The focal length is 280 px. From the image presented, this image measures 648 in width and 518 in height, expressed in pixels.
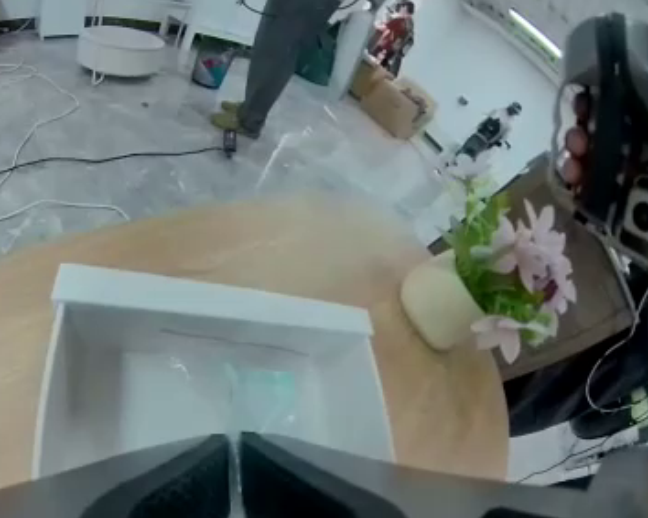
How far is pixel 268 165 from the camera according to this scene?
4.342 ft

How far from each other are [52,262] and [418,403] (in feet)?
1.204

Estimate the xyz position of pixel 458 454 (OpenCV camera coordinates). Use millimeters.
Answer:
(174, 217, 281)

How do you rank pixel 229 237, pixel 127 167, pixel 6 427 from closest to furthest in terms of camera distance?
1. pixel 6 427
2. pixel 229 237
3. pixel 127 167

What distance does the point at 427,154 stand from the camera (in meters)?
4.381

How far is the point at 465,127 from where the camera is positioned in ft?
18.258

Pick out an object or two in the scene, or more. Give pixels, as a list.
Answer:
- container [198, 295]
- clear plastic small package [264, 381]

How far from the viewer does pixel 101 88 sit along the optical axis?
96.8 centimetres

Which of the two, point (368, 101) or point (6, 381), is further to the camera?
point (368, 101)

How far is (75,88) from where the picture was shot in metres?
0.869

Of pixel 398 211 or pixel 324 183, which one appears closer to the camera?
pixel 324 183

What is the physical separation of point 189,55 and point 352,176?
153.8cm

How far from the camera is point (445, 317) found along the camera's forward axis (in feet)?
1.085

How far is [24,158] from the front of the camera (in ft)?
1.799

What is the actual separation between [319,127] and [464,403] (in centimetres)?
214.8

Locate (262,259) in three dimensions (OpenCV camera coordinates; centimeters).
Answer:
(-5.8, -0.1, 26.1)

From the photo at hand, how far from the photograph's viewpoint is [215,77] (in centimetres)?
152.0

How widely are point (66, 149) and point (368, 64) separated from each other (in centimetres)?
381.5
